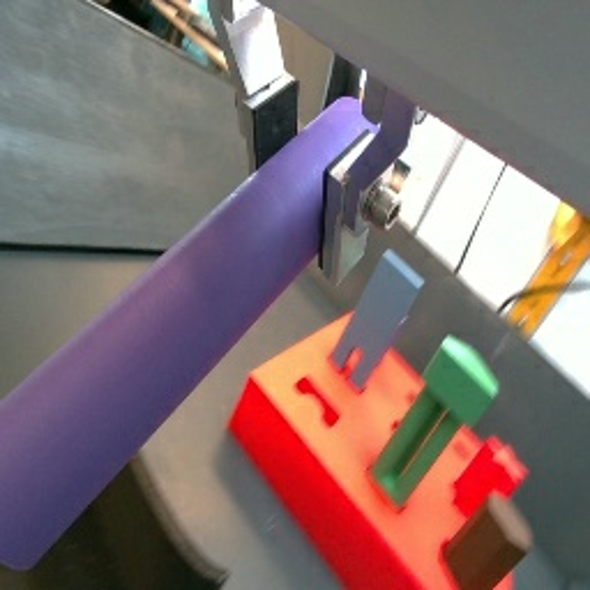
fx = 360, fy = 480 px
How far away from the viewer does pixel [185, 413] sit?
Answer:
0.298 meters
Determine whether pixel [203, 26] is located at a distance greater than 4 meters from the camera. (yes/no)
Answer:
No
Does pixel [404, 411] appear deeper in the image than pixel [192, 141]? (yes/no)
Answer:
No
